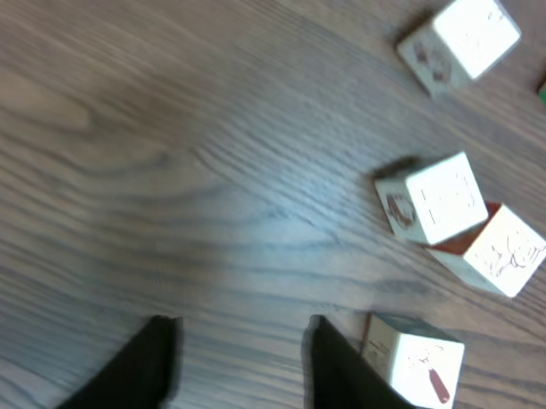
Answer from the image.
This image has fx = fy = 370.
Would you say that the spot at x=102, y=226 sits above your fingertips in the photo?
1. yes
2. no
1.
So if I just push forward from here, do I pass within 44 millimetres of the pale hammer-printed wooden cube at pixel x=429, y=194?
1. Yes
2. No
2.
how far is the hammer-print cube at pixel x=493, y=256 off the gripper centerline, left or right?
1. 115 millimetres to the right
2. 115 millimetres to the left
1.
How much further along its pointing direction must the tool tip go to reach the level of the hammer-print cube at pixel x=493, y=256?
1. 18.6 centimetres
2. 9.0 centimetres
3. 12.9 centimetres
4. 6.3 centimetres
4.
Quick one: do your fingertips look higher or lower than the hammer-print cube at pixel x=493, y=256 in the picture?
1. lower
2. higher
1.
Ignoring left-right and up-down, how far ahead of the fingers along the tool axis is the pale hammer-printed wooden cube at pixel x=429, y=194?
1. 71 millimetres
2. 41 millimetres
1.
